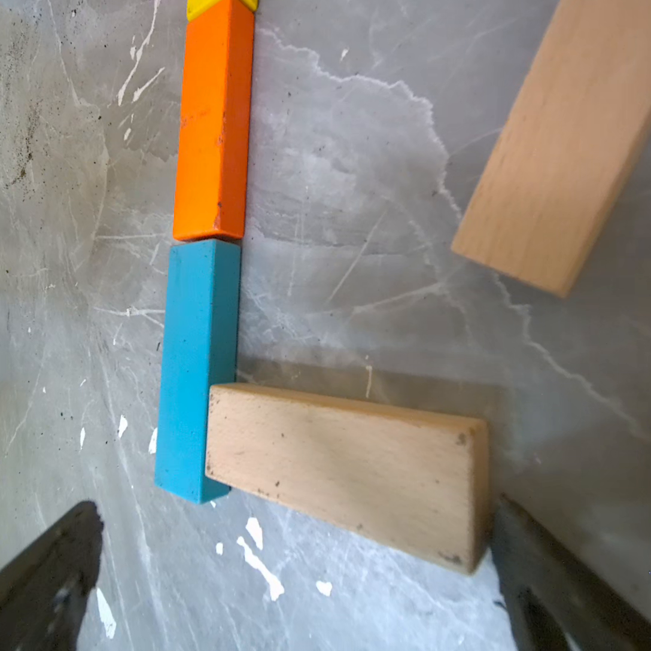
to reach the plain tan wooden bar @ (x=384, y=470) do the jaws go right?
yes

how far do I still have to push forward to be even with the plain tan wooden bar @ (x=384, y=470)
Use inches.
0.4in

